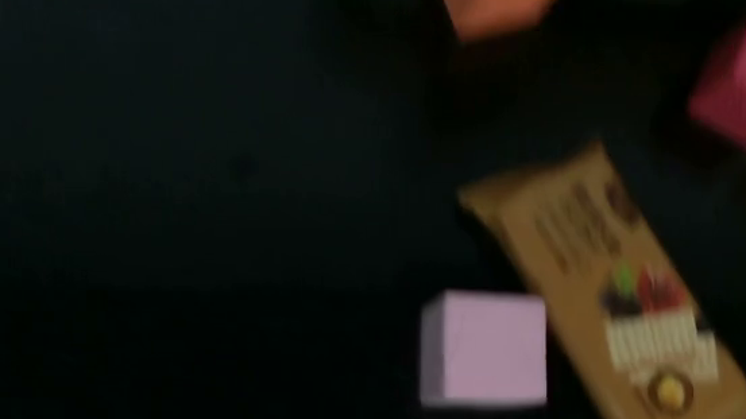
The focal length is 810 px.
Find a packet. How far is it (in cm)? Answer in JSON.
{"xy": [676, 402], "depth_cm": 30.2}
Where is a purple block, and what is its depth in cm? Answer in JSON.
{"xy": [480, 338], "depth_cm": 27.4}
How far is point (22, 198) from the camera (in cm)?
28.1
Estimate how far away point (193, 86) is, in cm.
30.3
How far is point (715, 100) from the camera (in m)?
0.338
